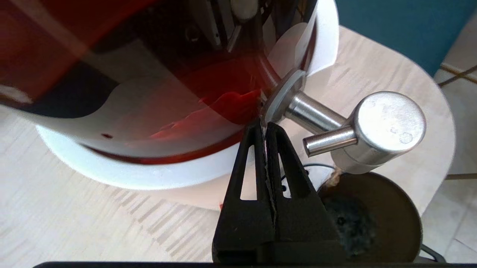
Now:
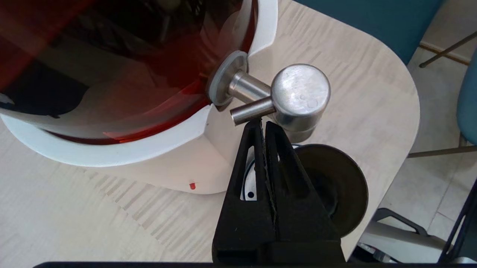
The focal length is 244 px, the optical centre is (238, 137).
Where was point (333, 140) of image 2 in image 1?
hidden
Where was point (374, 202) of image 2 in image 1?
hidden
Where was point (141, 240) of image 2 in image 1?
[155, 256]
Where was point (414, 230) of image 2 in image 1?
[432, 257]
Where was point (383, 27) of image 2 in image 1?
[404, 46]
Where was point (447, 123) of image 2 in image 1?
[465, 146]
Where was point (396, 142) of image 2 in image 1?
[429, 167]
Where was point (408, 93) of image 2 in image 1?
[442, 117]
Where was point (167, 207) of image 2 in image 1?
[184, 222]
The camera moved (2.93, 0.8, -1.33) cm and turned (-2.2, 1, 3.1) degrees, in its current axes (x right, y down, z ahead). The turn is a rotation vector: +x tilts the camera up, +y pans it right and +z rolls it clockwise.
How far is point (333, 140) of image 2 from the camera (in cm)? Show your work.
Match in image 1: hidden, so can't triangulate
Depth by eye ≈ 36.2 cm
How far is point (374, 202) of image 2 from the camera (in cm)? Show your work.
Match in image 1: hidden, so can't triangulate
Depth by eye ≈ 32.8 cm
